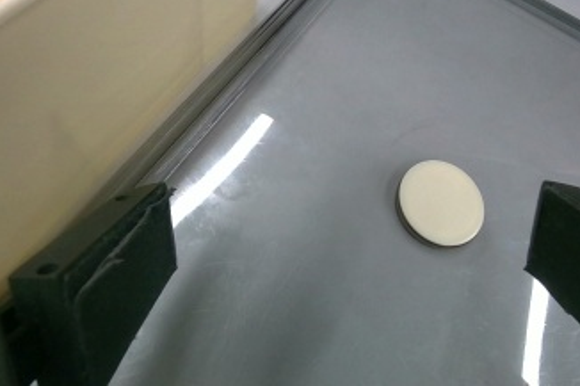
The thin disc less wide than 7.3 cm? Yes.
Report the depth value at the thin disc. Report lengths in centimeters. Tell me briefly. Somewhere near 15.0 cm.
